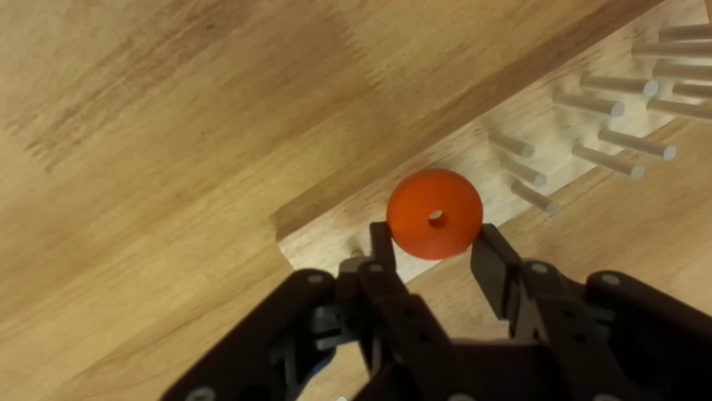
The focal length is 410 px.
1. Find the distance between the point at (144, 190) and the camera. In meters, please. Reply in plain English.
Measured from the camera, the point at (144, 190) is 0.173 meters away.
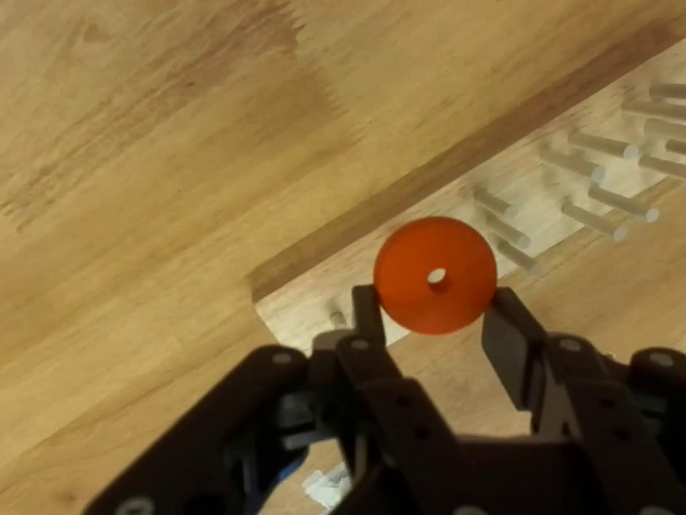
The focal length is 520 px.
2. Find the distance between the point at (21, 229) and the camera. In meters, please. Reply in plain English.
Measured from the camera, the point at (21, 229) is 0.203 meters away.
